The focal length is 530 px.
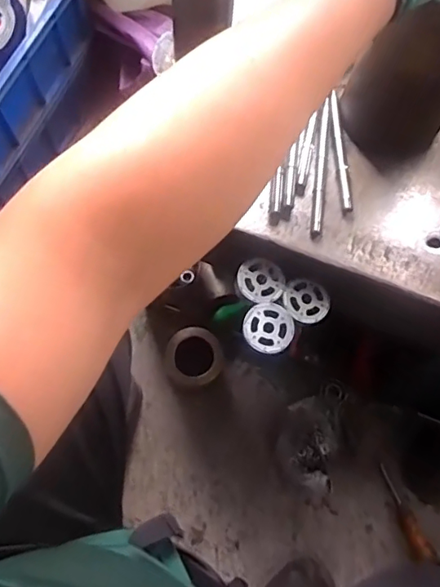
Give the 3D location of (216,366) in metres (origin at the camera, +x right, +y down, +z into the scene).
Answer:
(-0.005, 0.108, 0.815)

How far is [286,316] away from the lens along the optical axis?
0.57 meters

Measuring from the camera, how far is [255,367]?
36.62 inches

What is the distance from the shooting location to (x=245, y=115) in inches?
11.03

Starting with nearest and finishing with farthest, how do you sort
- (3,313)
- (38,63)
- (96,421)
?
(3,313) → (96,421) → (38,63)

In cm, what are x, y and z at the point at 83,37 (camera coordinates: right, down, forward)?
(-25.1, -47.2, 94.2)

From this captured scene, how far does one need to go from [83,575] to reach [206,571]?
178mm

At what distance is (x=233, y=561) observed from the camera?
0.86 meters

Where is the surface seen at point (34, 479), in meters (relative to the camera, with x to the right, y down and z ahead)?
(-0.165, 0.165, 0.484)

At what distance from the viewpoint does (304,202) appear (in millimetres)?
557

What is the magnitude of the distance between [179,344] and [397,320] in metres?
0.37

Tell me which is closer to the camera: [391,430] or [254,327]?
[254,327]

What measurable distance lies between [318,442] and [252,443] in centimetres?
10.8

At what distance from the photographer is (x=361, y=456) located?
0.91m

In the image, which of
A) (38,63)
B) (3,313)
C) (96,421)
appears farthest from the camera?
(38,63)

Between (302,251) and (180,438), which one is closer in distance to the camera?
(302,251)

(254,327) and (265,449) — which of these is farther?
(265,449)

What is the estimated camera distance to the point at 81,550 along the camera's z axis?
44.0 cm

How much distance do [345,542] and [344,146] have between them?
0.63 meters

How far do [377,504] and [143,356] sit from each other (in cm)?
45.4

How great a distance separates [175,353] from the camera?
2.685 feet

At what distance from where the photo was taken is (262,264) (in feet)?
1.90

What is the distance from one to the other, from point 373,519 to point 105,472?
0.53m
